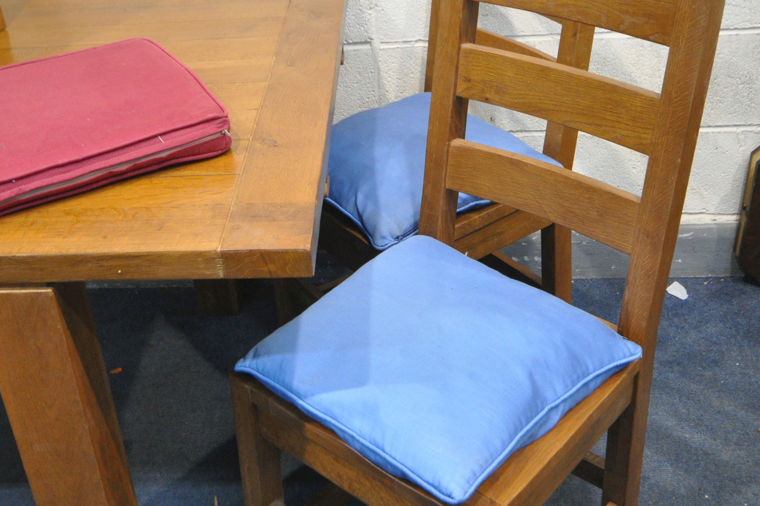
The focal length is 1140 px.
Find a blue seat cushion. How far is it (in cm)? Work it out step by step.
Location: (439, 363)
Endpoints: (241, 363), (638, 356)
Span in pixels = √((638 − 241)² + (363 − 356)²) = 397 px
Physical span ≈ 54.2 cm
Depth = focal length × physical span / span in pixels = 1140 × 54.2 / 397 = 155.6 cm
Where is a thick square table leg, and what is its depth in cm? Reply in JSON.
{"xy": [77, 471], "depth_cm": 154.7}
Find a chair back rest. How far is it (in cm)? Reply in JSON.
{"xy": [576, 102], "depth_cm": 159.1}
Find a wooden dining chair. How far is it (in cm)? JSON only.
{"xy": [478, 338], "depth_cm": 156.9}
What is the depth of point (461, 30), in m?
1.70
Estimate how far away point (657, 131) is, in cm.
150.5
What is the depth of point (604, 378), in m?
1.61
